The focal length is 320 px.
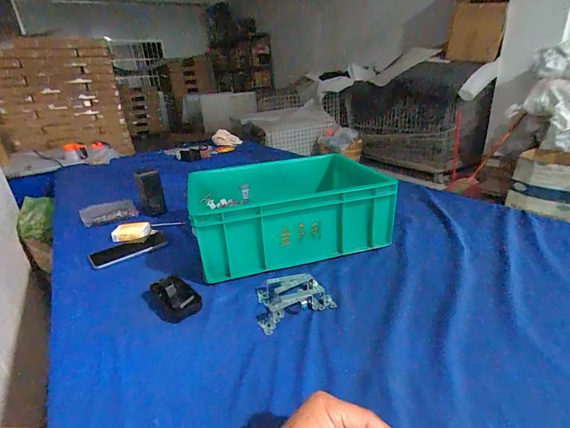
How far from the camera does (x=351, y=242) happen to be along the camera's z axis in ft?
2.157

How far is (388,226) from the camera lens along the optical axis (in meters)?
0.660

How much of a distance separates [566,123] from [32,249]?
3.154 m

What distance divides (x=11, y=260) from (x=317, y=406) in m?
1.447

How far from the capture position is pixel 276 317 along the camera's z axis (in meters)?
0.499

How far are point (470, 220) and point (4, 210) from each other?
1659 millimetres

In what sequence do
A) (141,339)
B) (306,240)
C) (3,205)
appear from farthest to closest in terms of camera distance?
(3,205)
(306,240)
(141,339)

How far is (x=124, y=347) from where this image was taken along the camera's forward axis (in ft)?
1.610

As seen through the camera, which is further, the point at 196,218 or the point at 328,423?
the point at 196,218

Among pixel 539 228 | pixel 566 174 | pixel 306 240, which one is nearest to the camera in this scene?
pixel 306 240

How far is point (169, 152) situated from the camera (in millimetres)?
1686

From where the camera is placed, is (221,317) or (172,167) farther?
(172,167)

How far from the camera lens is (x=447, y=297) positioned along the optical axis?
19.87 inches

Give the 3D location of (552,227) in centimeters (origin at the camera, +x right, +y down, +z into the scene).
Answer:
(59.7, 3.0, 70.8)

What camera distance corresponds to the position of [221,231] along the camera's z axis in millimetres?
565

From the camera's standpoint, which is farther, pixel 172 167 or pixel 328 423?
pixel 172 167

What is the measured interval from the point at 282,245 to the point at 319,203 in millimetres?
109

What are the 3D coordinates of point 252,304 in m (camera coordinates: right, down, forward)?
(-0.055, 0.154, 0.538)

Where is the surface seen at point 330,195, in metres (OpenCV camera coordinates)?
(0.086, -0.035, 0.593)

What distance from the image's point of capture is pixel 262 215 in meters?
0.572

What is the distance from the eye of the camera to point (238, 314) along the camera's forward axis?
519mm

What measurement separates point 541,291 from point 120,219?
3.160 feet

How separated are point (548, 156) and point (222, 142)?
2125mm
